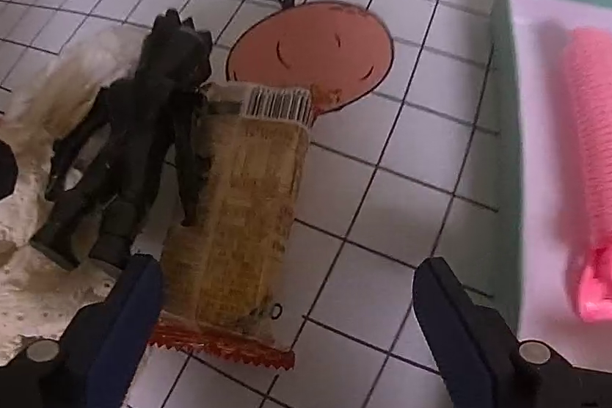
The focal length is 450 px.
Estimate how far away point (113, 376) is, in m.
0.077
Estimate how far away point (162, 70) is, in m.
0.151
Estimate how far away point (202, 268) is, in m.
0.128
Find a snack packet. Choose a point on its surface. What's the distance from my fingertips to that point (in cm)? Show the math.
Where the fingertips would meet: pixel (287, 266), depth ≈ 12.9 cm
Snack packet: pixel (221, 265), depth ≈ 12.8 cm
Ahead = object depth − fingertip depth = 12.8 − 12.9 = -0.1 cm
Right of the fingertips ≈ -1.9 cm
Down from the fingertips ≈ -0.1 cm
Total distance = √(ahead² + right² + down²) = √((-0.1)² + (-1.9)² + (-0.1)²) = 1.9 cm
